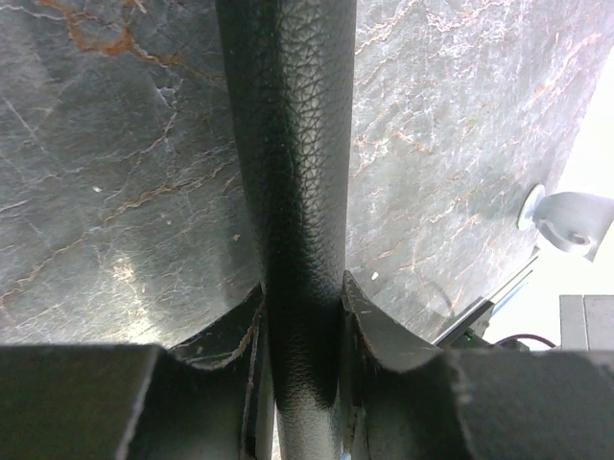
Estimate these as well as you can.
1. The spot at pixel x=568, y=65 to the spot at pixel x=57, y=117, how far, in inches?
roughly 18.7 inches
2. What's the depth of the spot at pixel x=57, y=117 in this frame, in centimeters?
10.7 centimeters.
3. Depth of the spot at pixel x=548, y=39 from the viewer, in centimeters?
33.4 centimeters from the camera.
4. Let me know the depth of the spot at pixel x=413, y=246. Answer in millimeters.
Around 304 millimeters.
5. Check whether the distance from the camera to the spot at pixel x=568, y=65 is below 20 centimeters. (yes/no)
No
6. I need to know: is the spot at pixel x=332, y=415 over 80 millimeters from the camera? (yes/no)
Yes
